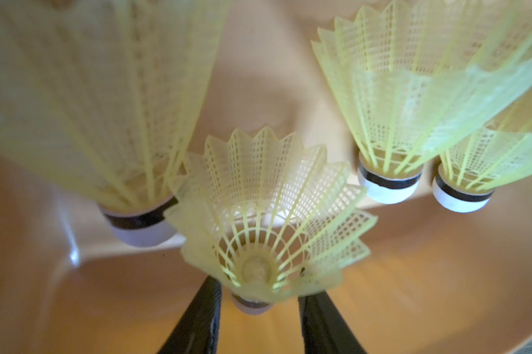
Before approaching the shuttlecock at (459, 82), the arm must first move 49 millimeters right and 79 millimeters up.
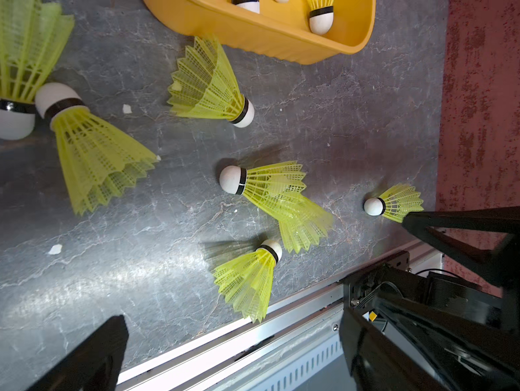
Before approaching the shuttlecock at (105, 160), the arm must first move 77 millimeters left and 46 millimeters up.
